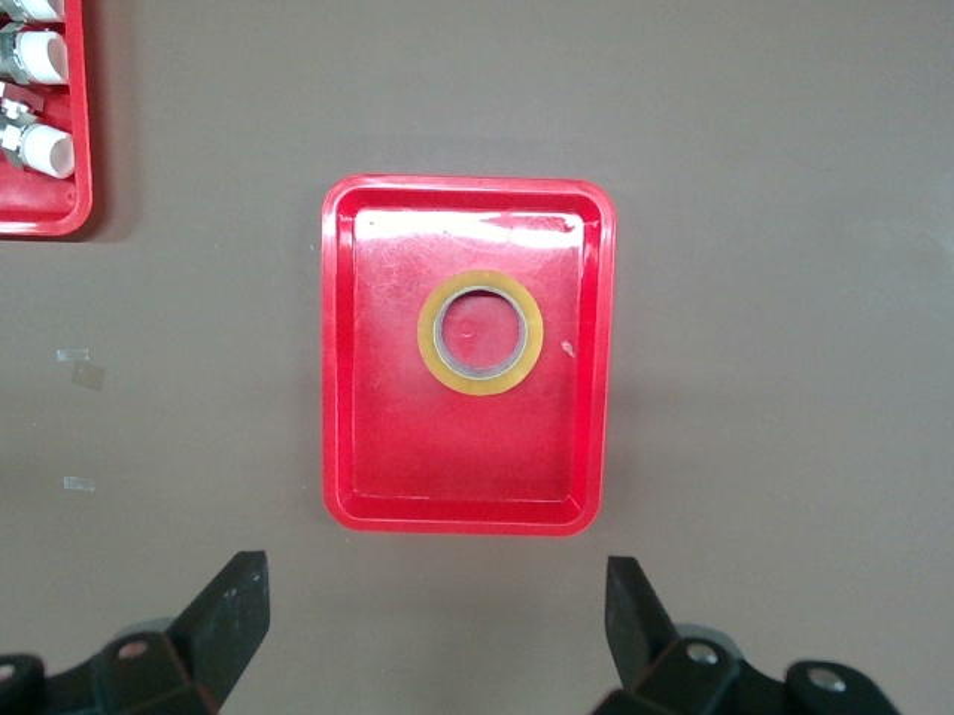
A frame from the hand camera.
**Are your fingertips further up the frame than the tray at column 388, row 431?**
no

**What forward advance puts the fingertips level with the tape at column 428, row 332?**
13.8 inches

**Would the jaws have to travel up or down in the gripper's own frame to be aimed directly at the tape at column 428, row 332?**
up

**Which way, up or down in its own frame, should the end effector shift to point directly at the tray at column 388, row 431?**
down

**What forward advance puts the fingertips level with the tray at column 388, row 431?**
15.8 inches

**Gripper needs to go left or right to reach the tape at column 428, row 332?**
left

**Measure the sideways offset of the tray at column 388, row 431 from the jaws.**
left by 3.0 inches

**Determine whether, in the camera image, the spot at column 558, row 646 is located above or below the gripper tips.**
below

